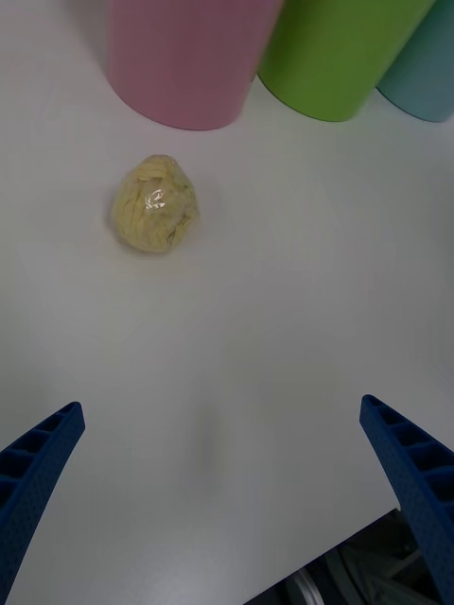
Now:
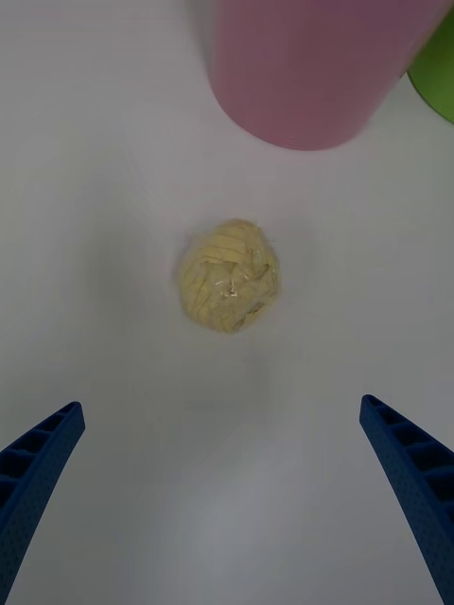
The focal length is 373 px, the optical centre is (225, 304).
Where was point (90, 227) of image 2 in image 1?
[21, 189]
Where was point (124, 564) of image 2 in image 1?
[106, 452]
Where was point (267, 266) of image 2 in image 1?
[185, 186]
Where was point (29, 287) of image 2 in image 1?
out of view
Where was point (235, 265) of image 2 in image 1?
[160, 180]
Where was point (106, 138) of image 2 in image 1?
[23, 123]
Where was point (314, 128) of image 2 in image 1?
[200, 107]
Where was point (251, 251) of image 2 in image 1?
[171, 173]
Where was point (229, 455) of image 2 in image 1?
[183, 348]
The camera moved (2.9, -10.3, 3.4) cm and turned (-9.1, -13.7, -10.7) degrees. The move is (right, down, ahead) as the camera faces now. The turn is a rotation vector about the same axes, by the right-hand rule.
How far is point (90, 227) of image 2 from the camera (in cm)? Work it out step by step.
Same point in image 1: (21, 189)
Lens distortion: small
Without the rotation = (21, 189) rotated by (9.1, 13.7, 10.7) degrees = (144, 106)
Shift in y = 106 - 227 = -121 px
Pixels from centre = 106 - 304 = -198 px
Depth = (focal length * move down - pixels from centre * move ahead) / shift = (373 * (-10.3) - (-198) * 3.4) / (-121) = (-3841.9 - (-673.2)) / (-121) = -3168.7 / (-121) = 26.2 cm
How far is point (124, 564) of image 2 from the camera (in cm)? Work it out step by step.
Same point in image 1: (106, 452)
Lens distortion: small
Without the rotation = (106, 452) rotated by (9.1, 13.7, 10.7) degrees = (184, 367)
Shift in y = 367 - 564 = -197 px
Pixels from centre = 367 - 304 = 63 px
Depth = (focal length * move down - pixels from centre * move ahead) / shift = (373 * (-10.3) - 63 * 3.4) / (-197) = (-3841.9 - 214.2) / (-197) = -4056.1 / (-197) = 20.6 cm
